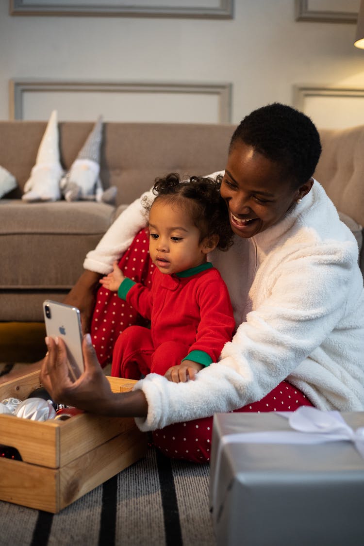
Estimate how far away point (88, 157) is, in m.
2.21
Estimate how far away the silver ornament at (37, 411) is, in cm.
99.9
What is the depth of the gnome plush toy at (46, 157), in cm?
221.1
